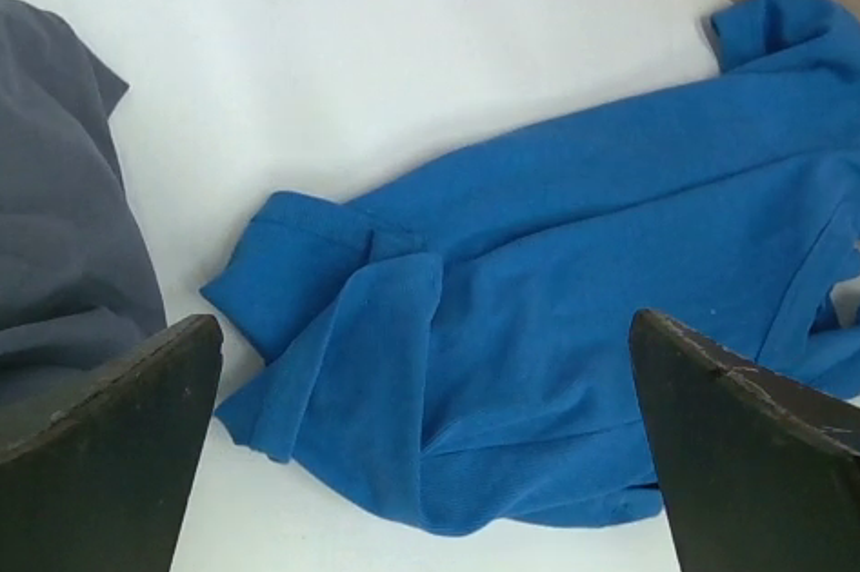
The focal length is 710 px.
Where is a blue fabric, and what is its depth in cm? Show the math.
Pixel: (435, 318)
Edges: (514, 134), (653, 473)
Span in the image = sqrt((653 - 514)^2 + (473 - 134)^2) = 366 px
Physical span: about 18.2 cm
Depth = focal length * physical span / span in the image = 710 * 18.2 / 366 = 35.3 cm
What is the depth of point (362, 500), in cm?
30.6
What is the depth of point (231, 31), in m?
0.363
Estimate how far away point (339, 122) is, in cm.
36.8
